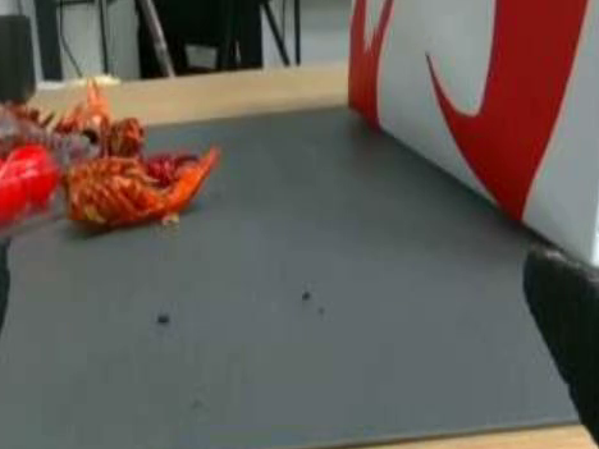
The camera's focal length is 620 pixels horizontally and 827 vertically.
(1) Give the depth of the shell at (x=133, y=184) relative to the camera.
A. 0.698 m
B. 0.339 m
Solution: B
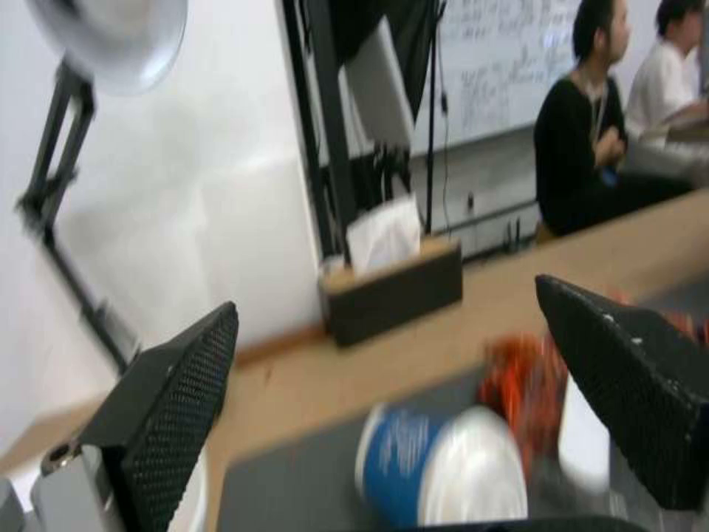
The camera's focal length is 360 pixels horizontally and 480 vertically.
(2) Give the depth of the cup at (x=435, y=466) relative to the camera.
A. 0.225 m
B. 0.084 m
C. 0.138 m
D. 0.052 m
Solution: A
